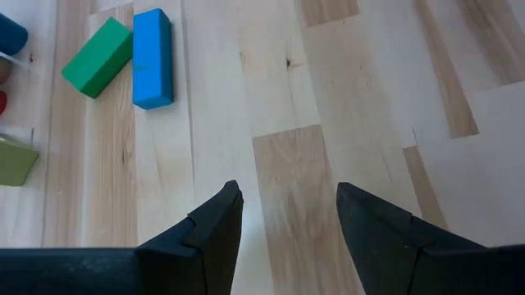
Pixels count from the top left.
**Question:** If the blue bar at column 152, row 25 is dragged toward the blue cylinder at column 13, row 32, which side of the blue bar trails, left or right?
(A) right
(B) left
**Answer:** A

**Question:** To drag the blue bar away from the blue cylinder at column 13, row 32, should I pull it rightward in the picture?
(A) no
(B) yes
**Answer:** B

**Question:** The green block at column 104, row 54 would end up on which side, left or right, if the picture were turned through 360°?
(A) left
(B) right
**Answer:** A

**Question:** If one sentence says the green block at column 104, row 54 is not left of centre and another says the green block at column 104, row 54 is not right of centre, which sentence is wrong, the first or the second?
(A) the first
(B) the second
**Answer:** A

